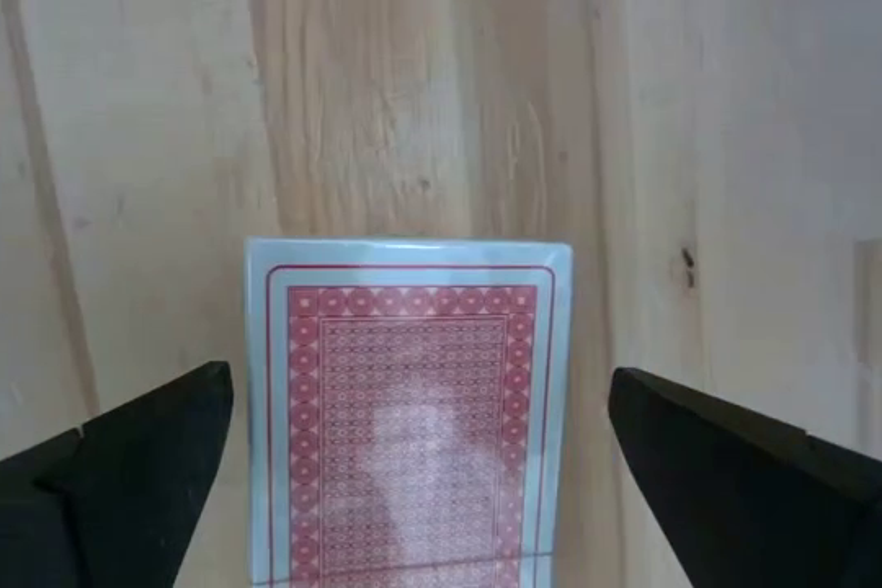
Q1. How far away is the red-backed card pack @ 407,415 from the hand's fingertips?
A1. 7 mm away.

